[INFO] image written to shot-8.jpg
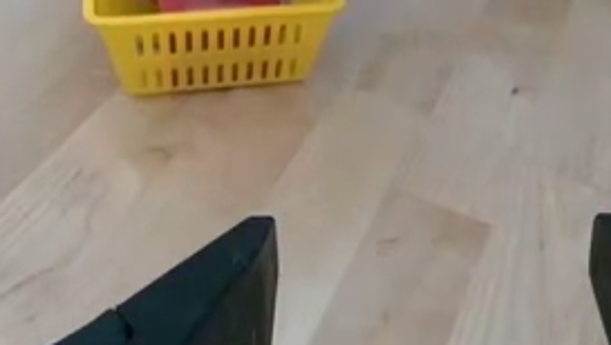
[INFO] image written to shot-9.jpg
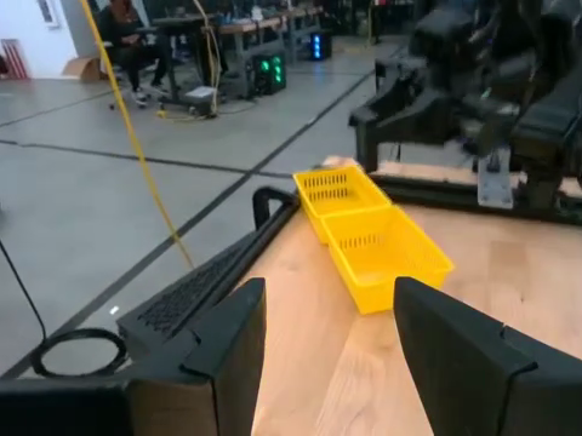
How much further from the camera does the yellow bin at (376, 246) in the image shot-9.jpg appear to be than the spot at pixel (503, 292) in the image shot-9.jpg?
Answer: ~3.8 inches.
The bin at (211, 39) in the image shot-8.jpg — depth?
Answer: ~12.5 inches.
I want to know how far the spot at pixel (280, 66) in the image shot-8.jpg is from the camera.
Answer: ~13.7 inches.
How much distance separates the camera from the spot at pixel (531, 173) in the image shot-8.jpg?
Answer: ~13.3 inches.
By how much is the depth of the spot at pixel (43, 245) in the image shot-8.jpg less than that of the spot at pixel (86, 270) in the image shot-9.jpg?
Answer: 67.4 inches.
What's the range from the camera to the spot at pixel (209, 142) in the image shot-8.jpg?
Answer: ~13.3 inches.
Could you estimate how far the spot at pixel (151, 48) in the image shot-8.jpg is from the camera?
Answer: ~12.5 inches.
